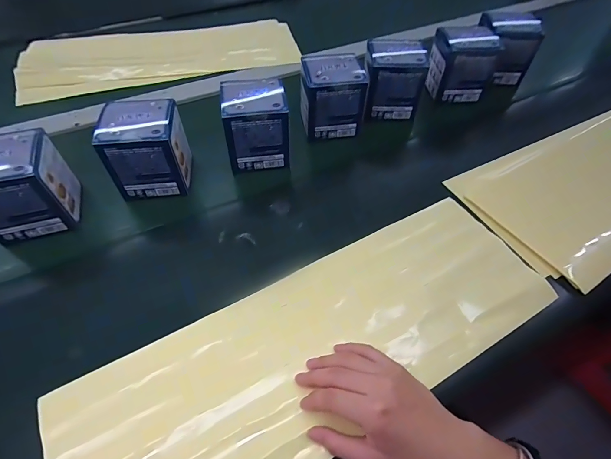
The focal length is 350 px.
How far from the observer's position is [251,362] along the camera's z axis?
0.347 m

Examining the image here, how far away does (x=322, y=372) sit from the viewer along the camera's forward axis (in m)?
0.304

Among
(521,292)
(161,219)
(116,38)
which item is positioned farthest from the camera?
(116,38)

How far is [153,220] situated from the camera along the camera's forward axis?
51.7 cm

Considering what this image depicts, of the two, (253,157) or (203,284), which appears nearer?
(253,157)

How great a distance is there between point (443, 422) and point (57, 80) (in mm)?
740

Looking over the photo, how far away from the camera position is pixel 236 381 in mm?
338

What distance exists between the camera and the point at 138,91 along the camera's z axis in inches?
23.11

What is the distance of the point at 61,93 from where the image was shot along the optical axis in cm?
58.2

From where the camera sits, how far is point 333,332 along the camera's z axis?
1.144ft

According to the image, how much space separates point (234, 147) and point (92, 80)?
0.347 meters

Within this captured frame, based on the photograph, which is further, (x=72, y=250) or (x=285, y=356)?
(x=72, y=250)

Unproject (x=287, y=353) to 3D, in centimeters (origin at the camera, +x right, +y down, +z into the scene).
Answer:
(-1.9, 12.5, 35.0)

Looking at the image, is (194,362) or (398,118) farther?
(398,118)

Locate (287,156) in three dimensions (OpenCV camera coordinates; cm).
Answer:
(-2.5, -10.0, 47.5)

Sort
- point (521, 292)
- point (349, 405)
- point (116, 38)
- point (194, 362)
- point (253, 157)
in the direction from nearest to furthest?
point (349, 405) < point (194, 362) < point (521, 292) < point (253, 157) < point (116, 38)

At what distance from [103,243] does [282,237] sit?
25.4cm

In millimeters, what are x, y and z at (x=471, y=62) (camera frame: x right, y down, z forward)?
(253, -253, 528)

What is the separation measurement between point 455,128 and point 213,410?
22.84 inches

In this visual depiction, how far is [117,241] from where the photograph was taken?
0.498 metres

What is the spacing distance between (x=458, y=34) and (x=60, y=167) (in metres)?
0.596

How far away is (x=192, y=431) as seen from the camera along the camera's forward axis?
29.3cm

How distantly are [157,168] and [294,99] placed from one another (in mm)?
243
